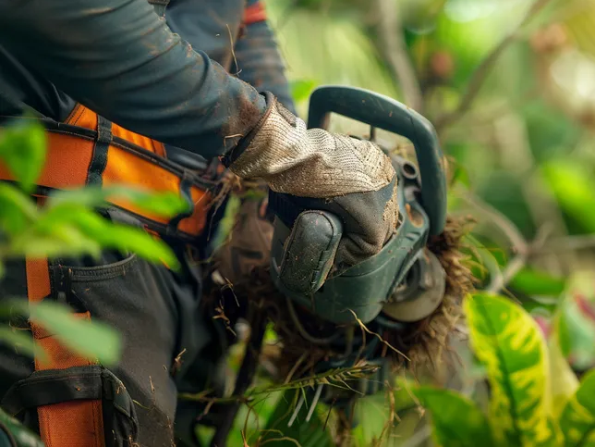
Looking through the camera, the green chainsaw casing is about 4.0 ft away.
In the comparison between point (86,23) and the chainsaw top handle at (393,124), the closer to the camera is point (86,23).
In this image, the depth of the work glove at (322,179) is roughly 3.6 ft.
The Euclidean distance from the green chainsaw casing at (408,234) to the chainsaw top handle at (393,124) measures 0.4 ft.
The range from the camera to point (202,227) is 4.3 ft.
